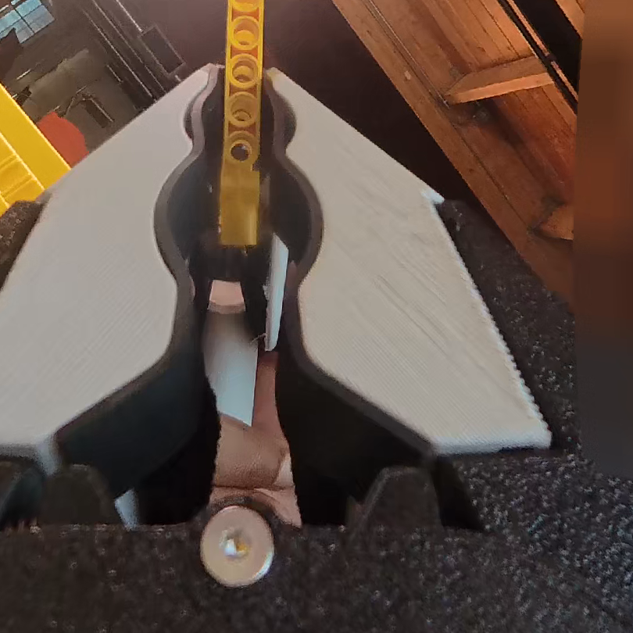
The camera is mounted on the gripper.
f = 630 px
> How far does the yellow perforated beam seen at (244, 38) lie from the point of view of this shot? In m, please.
Maybe 0.123 m.
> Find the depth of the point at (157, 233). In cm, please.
Maybe 8.8 cm.
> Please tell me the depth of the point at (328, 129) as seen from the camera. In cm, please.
I'd say 10.9 cm.
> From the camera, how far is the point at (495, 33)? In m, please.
Roughly 3.837 m.
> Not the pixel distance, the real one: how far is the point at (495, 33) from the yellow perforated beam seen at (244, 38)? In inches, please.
Around 168.8 in.
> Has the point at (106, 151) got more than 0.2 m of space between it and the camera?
No
